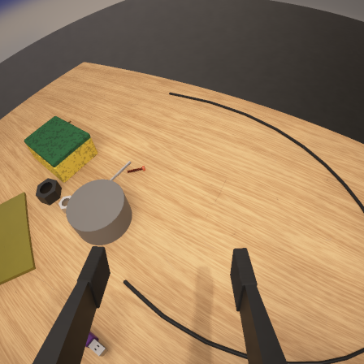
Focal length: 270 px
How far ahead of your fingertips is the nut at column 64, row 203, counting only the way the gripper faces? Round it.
Around 12 centimeters forward.
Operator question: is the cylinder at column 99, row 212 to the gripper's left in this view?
yes
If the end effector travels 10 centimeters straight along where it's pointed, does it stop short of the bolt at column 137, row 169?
yes
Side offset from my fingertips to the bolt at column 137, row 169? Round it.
For the bolt at column 137, row 169: 4 centimeters to the left.
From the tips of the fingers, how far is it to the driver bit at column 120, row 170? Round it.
Close to 17 centimeters.
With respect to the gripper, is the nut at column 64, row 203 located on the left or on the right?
Left for the nut at column 64, row 203.
